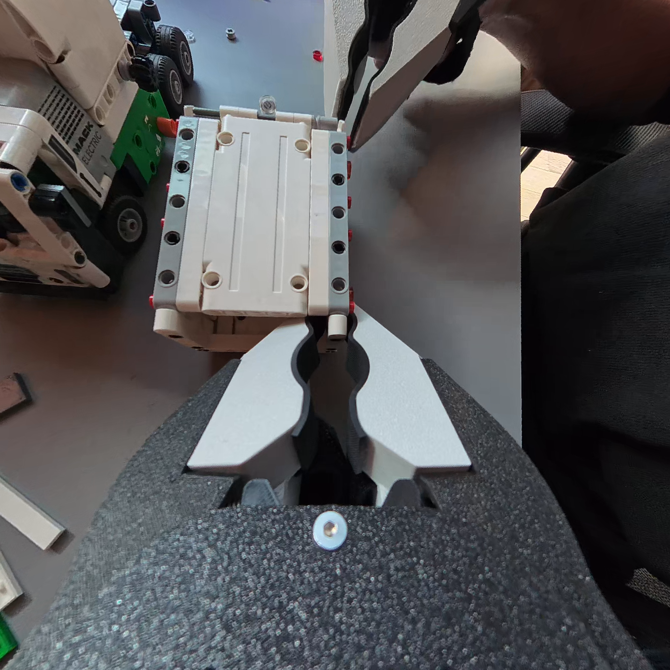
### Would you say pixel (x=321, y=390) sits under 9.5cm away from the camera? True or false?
false

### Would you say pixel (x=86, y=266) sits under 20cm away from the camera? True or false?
true

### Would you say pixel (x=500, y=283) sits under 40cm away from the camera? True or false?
true

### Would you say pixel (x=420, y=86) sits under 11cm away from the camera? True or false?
false

